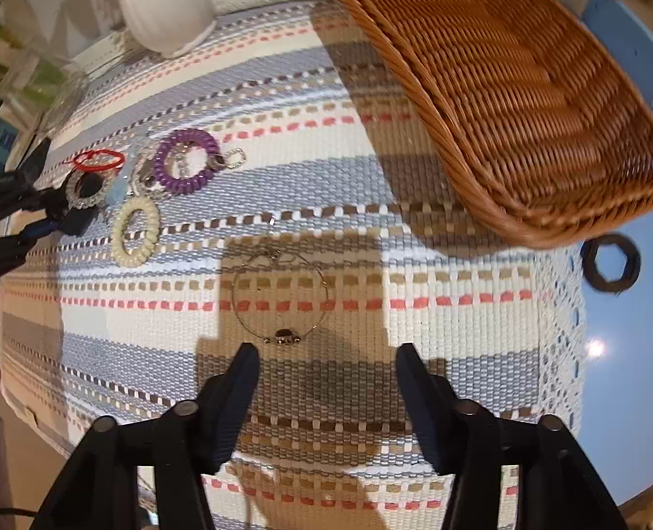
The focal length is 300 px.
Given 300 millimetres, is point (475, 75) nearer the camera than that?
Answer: Yes.
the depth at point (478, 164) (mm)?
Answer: Approximately 97 millimetres.
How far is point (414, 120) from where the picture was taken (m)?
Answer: Approximately 0.177 metres.
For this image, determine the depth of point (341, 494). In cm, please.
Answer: Approximately 13.9 centimetres.
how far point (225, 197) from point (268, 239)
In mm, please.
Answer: Approximately 47 millimetres.
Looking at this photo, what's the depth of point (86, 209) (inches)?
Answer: Approximately 8.2 inches.
